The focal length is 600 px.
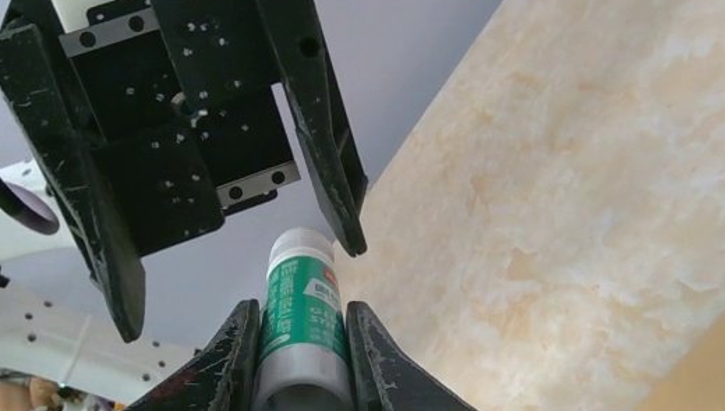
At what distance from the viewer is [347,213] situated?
0.196m

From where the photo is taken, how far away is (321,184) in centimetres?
19.9

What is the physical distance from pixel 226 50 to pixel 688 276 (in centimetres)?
29.8

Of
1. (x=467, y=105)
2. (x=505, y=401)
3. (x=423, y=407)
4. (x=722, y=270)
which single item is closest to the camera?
(x=423, y=407)

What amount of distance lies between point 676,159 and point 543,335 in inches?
5.90

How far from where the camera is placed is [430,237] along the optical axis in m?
0.626

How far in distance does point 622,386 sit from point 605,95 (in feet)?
0.813

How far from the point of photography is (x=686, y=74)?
44.8 centimetres

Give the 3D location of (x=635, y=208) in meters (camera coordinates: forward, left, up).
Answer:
(0.428, -0.188, -0.002)

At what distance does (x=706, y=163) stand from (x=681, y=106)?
2.31 inches

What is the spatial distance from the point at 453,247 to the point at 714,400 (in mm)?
284

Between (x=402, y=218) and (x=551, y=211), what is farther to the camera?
(x=402, y=218)

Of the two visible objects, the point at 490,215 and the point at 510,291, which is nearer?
the point at 510,291

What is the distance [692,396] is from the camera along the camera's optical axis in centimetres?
33.1

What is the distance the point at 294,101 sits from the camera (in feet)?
0.711

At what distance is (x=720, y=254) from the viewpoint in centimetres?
36.0

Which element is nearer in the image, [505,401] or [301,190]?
[505,401]

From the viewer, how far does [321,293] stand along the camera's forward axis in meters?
0.138

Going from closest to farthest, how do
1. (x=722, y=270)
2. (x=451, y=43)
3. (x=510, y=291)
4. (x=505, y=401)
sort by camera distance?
(x=722, y=270) → (x=505, y=401) → (x=510, y=291) → (x=451, y=43)

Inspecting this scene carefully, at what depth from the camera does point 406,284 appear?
2.036 ft

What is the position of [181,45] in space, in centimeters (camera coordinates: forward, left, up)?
(23.3, 7.0, 6.2)

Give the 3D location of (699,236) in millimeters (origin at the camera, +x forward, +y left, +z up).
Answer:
(377, -204, -19)

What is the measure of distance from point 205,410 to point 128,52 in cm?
19.5
